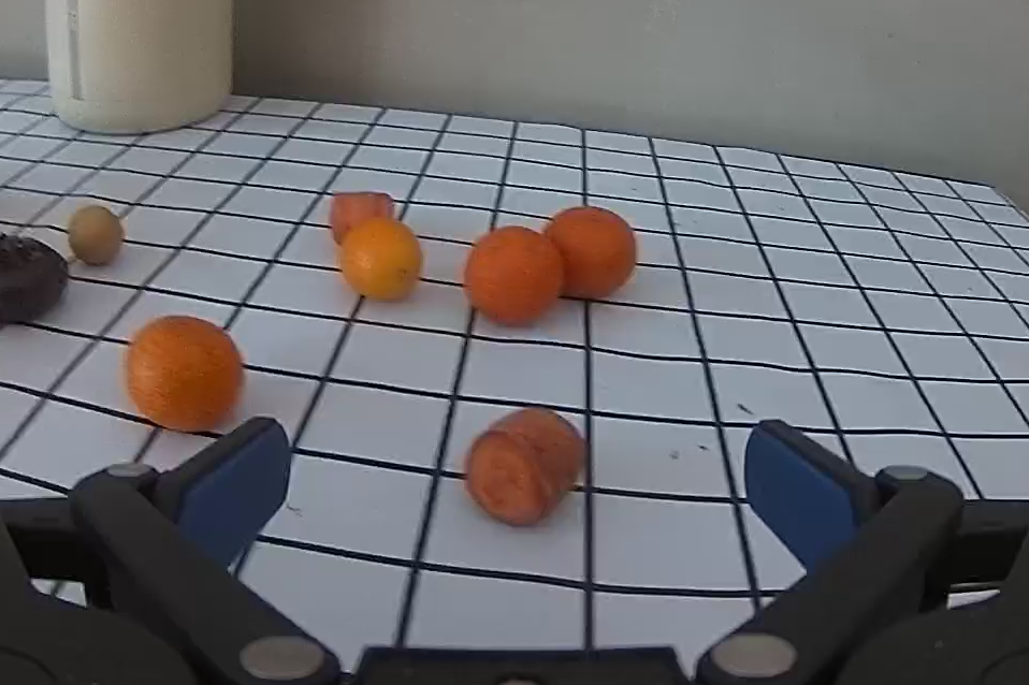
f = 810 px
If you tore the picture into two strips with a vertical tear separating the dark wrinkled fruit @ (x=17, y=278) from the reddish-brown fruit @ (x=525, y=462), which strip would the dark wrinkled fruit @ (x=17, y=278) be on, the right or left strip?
left
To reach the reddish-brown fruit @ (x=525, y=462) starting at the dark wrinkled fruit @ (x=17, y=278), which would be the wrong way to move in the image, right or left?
left
